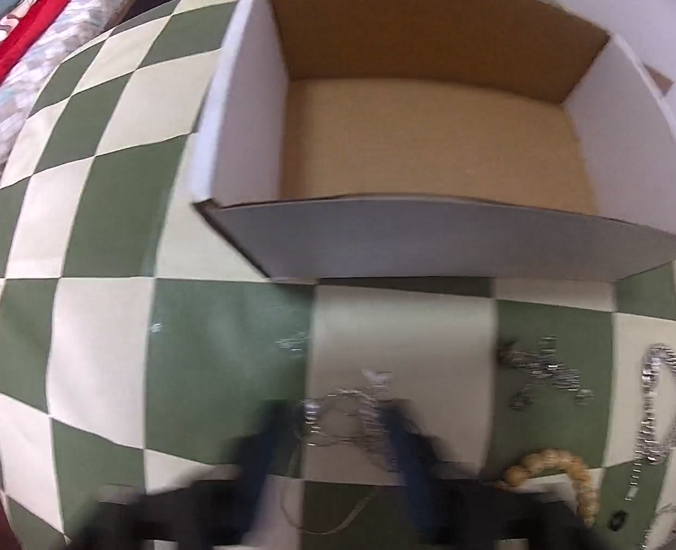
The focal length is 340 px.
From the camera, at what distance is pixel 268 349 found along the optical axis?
129mm

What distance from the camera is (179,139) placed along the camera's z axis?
15.9cm

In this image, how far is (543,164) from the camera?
14.7 cm

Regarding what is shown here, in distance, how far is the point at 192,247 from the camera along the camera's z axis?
0.465 ft

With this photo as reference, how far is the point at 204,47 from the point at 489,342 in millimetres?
251

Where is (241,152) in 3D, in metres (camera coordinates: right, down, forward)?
(-0.028, -0.036, 0.090)

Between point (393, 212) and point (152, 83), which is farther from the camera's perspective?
point (152, 83)

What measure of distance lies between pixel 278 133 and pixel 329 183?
0.033 metres

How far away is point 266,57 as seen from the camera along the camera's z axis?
0.374 feet

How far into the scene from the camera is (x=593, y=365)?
0.122 meters

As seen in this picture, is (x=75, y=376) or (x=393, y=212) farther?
(x=75, y=376)

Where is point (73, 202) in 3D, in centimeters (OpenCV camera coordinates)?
(-16.1, -5.2, 15.5)

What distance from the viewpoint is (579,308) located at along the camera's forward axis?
0.423 ft

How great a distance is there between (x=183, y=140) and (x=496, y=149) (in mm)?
164

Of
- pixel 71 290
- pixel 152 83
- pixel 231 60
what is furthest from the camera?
pixel 152 83

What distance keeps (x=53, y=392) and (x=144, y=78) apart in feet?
0.696

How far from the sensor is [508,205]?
2.67 inches

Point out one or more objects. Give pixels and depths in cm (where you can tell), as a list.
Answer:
- thin silver necklace (352, 420)
- thick silver chain (662, 403)
- wooden bead bracelet (564, 469)
- dark chain (542, 371)
- open white cardboard box (440, 245): 9.6 cm
